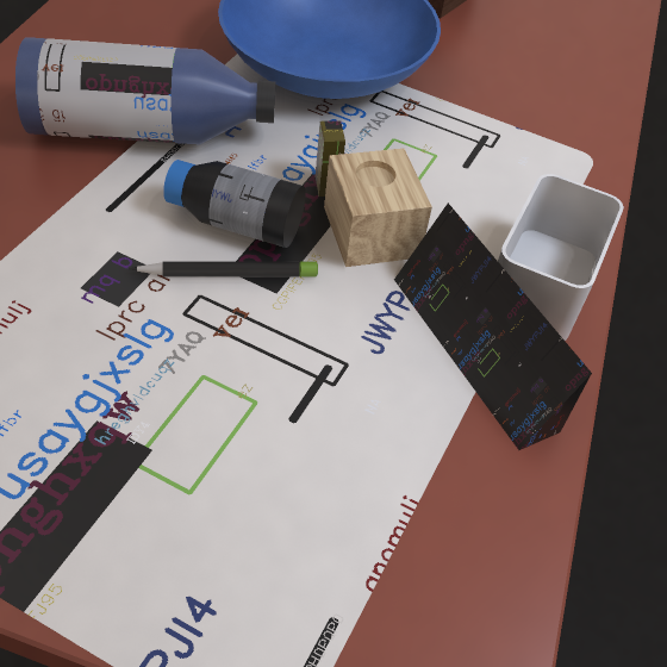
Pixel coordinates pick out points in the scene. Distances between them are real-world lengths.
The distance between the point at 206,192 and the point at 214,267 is 5.1 cm.
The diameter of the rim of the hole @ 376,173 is 2.7 cm.
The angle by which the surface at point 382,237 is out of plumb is 0°.
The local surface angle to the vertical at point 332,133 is 89°.
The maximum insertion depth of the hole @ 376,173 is 0.5 cm.
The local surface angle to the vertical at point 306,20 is 60°.
